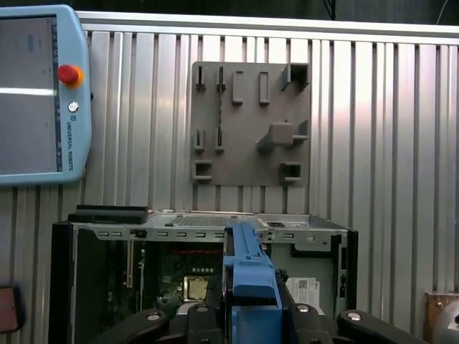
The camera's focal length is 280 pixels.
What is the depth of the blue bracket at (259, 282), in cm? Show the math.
Physical span ≈ 2.0 cm
Opposite edges: (232, 286), (276, 281)
Span in the image = sqrt((276 - 232)^2 + (286 - 281)^2) = 44 px
Distance from the camera = focal length * physical span / span in the image = 280 * 2.0 / 44 = 12.7 cm
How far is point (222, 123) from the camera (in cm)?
49.6
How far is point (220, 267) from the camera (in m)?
0.481
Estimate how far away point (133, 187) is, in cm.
49.9
